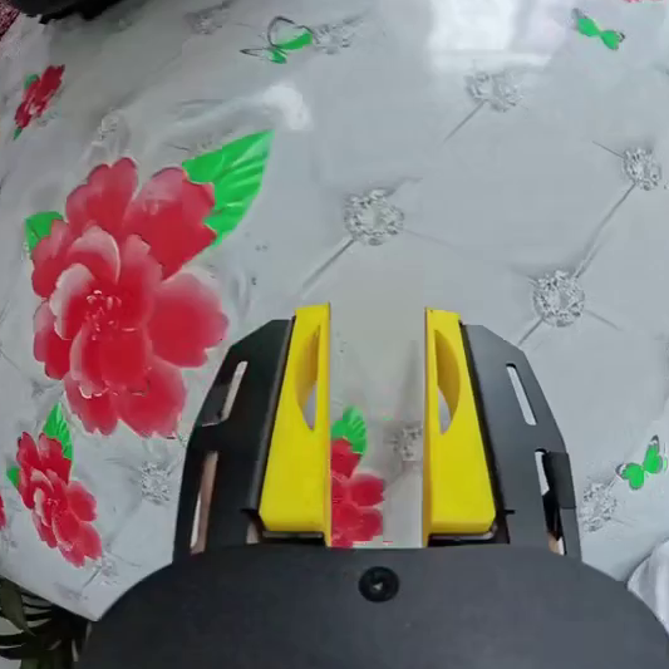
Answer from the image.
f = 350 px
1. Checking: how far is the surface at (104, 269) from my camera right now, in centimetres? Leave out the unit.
22.5
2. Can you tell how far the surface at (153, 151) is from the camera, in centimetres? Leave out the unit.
21.8
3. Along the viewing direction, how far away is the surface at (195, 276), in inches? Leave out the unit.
8.3
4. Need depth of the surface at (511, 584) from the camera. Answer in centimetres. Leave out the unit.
4.5
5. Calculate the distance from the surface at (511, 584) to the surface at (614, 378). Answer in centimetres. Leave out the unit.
18.3
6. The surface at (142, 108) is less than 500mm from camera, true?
yes
